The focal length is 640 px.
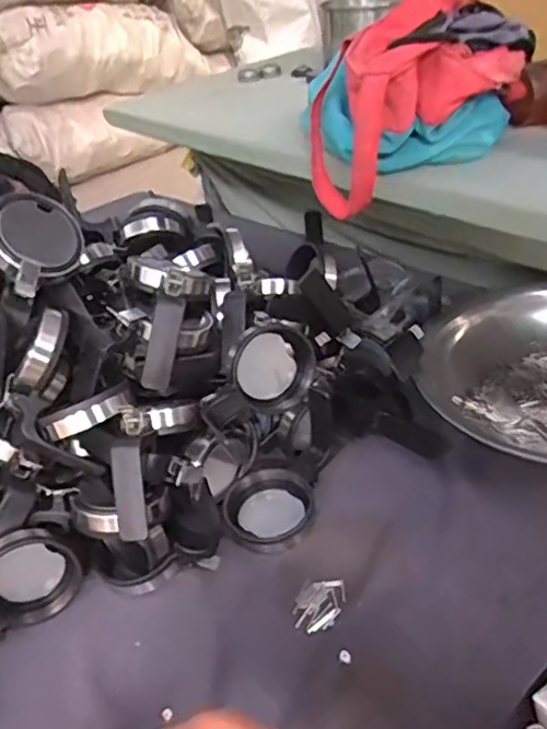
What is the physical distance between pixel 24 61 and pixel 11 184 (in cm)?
127.9

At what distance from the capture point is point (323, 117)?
60.3cm

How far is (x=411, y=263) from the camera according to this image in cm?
82.1

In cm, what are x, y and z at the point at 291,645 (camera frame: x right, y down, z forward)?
(1.2, 19.0, 42.5)

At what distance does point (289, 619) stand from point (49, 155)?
7.581 feet

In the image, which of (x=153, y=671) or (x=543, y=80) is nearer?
(x=153, y=671)

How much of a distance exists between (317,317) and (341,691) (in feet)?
0.956

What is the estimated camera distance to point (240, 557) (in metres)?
0.489

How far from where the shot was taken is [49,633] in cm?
45.7

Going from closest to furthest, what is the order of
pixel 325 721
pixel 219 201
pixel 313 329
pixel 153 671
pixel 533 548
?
pixel 325 721
pixel 153 671
pixel 533 548
pixel 313 329
pixel 219 201

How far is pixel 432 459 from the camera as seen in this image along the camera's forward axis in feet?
1.784

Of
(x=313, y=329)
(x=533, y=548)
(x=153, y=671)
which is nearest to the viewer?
(x=153, y=671)

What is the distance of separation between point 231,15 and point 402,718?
2542 millimetres

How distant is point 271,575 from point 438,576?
12.1cm

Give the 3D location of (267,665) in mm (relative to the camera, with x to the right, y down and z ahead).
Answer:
(-4, 200, 417)

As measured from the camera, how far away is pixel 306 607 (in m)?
0.449

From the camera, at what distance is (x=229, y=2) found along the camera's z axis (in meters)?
2.432

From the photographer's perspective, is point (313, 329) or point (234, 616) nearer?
point (234, 616)

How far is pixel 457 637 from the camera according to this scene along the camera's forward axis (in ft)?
1.387

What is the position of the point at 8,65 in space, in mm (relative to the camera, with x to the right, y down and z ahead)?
(-907, -1022, 2248)

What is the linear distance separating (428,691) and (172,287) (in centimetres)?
33.5

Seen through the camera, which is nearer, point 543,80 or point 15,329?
point 15,329

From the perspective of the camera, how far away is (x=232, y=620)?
17.65 inches
